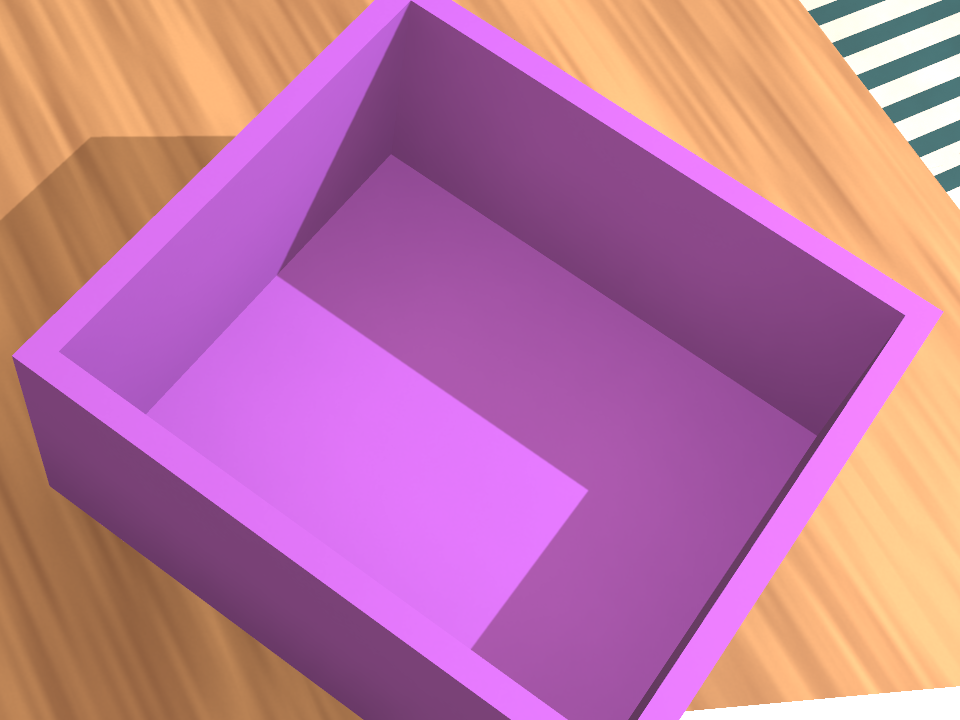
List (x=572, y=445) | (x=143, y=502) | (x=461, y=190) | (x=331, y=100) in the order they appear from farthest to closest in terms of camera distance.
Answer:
(x=461, y=190) > (x=572, y=445) > (x=331, y=100) > (x=143, y=502)

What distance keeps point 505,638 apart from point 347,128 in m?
0.116

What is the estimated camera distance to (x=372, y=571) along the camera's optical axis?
1.092ft

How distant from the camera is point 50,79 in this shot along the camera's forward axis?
0.385 meters

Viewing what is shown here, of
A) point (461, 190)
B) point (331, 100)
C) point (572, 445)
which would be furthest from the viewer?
point (461, 190)

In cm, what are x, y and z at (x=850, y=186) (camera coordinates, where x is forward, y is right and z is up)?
(40.1, 9.4, 4.4)

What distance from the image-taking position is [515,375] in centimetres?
35.9

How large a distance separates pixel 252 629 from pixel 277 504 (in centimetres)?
2.9

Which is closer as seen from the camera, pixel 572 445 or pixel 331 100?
pixel 331 100

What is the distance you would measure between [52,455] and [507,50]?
12.5 centimetres

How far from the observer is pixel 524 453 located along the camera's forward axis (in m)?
0.350

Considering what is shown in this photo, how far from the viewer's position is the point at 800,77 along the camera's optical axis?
415 millimetres

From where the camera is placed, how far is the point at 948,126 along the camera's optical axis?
1258 mm

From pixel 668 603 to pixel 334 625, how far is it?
0.278 feet

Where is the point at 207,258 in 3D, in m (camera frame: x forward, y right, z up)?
(0.321, -0.056, 0.021)

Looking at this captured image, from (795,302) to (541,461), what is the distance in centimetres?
6.6

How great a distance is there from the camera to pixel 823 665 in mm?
339

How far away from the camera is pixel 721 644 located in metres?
0.275

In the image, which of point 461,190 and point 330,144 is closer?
point 330,144

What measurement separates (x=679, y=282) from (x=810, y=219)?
6.1 cm

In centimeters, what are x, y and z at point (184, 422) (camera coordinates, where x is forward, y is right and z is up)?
(34.4, -6.4, -1.4)

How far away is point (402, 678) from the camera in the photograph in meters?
0.284
